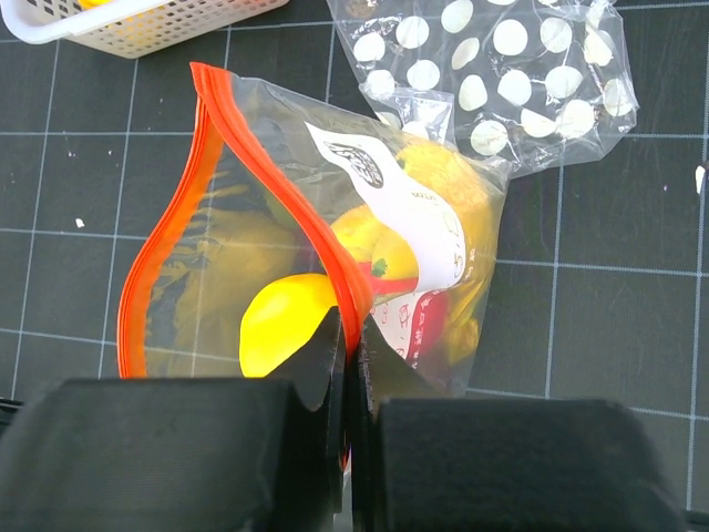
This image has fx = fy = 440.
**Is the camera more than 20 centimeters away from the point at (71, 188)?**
yes

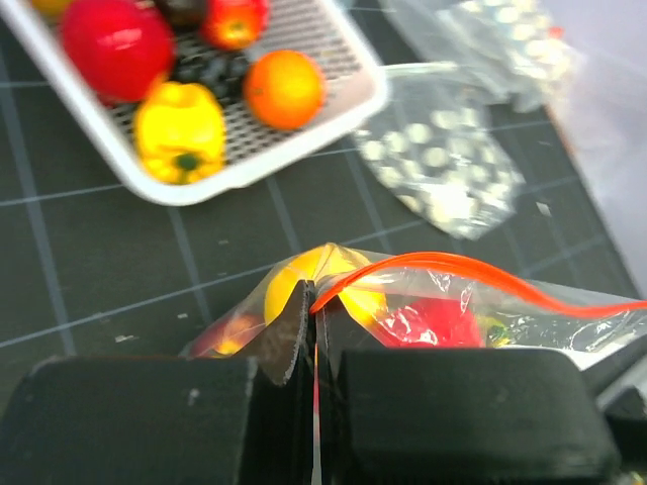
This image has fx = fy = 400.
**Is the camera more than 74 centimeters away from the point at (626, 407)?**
no

